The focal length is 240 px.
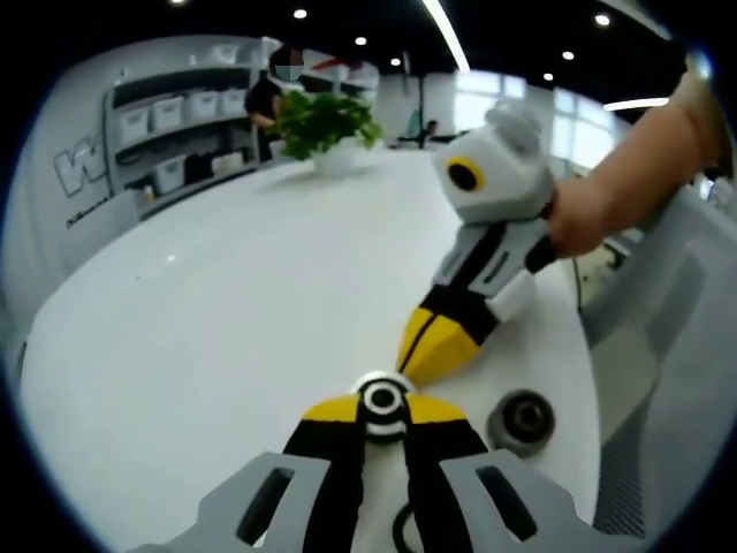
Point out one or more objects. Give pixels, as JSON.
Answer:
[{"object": "grey wall", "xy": [93, 122]}]

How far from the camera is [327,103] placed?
56.7 centimetres

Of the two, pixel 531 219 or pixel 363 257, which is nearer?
pixel 531 219

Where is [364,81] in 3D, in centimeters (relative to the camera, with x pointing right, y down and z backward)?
(-21.8, -321.4, -292.6)

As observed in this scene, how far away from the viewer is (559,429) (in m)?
0.107

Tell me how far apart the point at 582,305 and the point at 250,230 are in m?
0.494

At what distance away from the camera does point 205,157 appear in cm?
149.6

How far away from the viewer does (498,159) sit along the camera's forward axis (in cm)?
12.2

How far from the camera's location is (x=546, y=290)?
8.94 inches

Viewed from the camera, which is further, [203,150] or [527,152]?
[203,150]

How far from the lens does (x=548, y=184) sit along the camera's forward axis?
0.417ft

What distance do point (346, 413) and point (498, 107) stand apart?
193mm

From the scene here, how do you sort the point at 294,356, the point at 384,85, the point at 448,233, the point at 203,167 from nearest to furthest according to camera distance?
the point at 294,356
the point at 448,233
the point at 203,167
the point at 384,85

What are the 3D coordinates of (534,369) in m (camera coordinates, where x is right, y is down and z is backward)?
(0.119, 0.065, -0.150)

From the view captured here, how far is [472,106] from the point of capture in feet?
11.432

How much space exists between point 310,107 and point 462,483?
2.665 ft

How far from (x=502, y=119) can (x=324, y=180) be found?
649 mm

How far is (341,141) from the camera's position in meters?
0.647
